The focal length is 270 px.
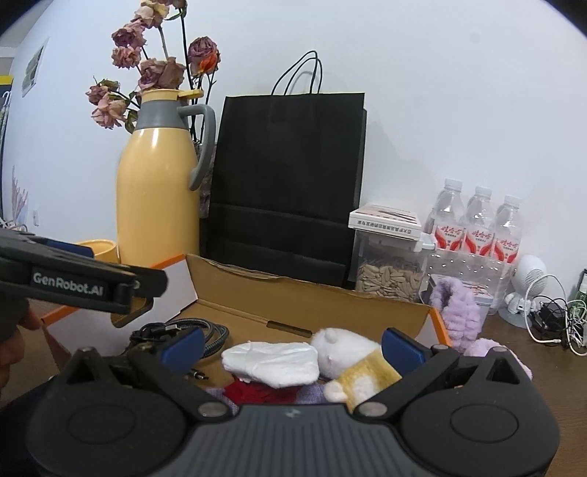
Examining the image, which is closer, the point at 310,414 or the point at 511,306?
the point at 310,414

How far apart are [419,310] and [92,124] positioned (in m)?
1.08

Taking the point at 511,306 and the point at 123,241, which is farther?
the point at 511,306

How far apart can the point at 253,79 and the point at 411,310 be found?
21.01 inches

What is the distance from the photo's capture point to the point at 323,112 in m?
0.36

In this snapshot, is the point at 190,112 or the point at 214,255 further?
the point at 214,255

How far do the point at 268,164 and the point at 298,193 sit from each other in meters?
0.07

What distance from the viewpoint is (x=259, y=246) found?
457 millimetres

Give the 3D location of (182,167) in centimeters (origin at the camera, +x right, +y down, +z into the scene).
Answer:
(-15.8, -13.8, 34.6)

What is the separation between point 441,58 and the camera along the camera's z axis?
1.162 feet

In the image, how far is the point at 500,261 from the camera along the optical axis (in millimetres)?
386

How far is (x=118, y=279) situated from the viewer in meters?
0.12

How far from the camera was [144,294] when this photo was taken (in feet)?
0.49

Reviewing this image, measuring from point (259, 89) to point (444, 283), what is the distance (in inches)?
19.81

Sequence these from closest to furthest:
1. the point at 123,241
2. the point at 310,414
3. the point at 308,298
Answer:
the point at 310,414 → the point at 308,298 → the point at 123,241

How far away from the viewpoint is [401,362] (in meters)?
0.11

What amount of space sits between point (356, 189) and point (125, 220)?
0.34 meters

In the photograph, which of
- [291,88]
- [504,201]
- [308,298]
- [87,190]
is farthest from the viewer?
[87,190]

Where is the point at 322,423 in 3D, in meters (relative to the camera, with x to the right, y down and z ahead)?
(0.006, 0.034, 0.052)

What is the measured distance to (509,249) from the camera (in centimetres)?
37.4

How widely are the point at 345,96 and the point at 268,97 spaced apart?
0.438ft

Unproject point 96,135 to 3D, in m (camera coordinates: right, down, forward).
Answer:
(-0.675, -0.440, 0.669)

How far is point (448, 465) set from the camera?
0.03 m
